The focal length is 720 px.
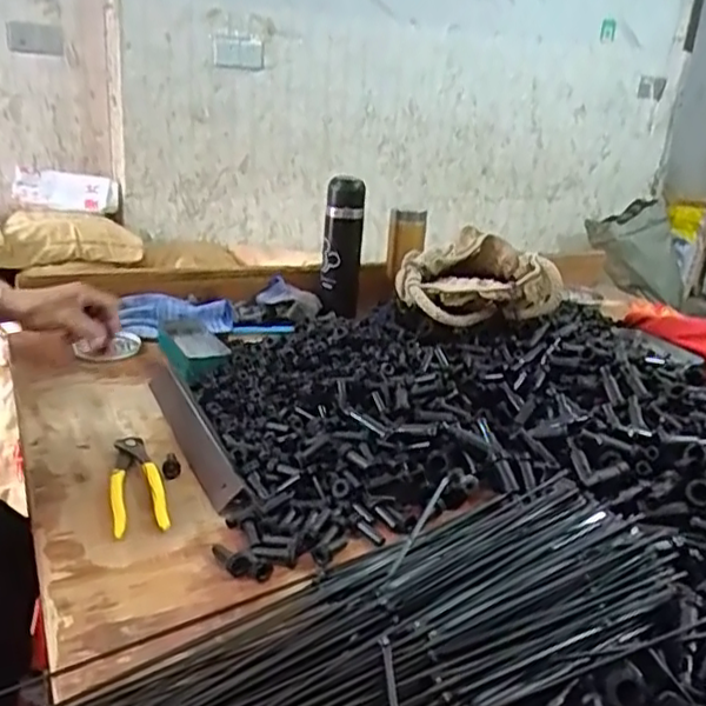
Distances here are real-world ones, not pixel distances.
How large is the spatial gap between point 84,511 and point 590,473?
481 mm

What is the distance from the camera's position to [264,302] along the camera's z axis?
3.839ft

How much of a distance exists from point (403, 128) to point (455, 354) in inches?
77.91

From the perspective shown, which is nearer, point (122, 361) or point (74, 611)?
point (74, 611)

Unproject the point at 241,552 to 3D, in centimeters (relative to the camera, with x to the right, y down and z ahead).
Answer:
(-9.4, 16.8, 60.8)

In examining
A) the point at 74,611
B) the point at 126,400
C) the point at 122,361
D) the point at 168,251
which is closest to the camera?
the point at 74,611

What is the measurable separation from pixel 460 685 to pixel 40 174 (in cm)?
263.7

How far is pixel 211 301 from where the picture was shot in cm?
112.8

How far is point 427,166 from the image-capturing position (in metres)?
2.886

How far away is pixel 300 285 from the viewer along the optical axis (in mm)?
1211

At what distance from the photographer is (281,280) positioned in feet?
3.905

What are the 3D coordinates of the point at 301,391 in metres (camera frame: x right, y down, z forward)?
(-0.061, 0.045, 0.855)

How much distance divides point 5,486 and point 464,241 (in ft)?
2.743

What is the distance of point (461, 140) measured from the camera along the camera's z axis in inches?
111.84

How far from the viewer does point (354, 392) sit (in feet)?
2.814

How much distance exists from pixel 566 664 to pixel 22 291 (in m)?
0.802

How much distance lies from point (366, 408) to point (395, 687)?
16.17 inches

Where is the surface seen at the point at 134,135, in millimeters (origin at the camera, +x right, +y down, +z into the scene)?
(-769, -765, 2542)

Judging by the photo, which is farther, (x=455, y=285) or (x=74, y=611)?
(x=455, y=285)

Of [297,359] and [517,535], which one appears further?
[297,359]

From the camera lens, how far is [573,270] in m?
1.454

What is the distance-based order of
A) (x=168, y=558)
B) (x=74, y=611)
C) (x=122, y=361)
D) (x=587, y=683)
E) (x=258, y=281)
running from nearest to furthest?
(x=587, y=683) → (x=74, y=611) → (x=168, y=558) → (x=122, y=361) → (x=258, y=281)

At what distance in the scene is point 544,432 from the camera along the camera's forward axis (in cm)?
79.1
